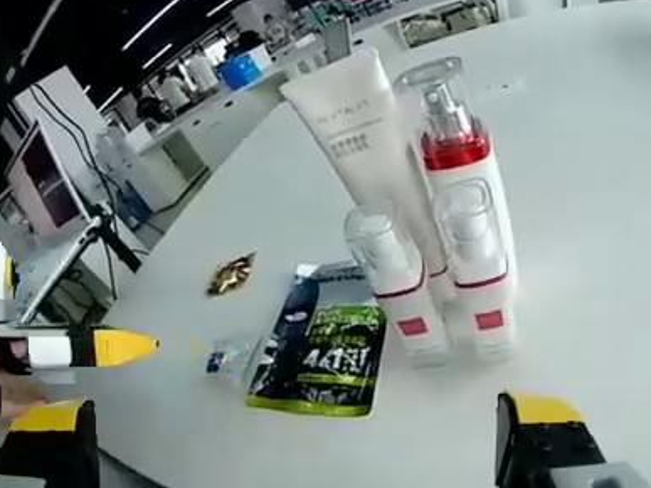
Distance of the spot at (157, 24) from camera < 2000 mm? No.
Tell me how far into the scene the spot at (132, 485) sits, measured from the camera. About 239 mm.
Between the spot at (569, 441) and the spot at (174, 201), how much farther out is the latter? About 3377 mm.
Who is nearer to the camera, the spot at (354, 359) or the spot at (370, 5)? The spot at (354, 359).
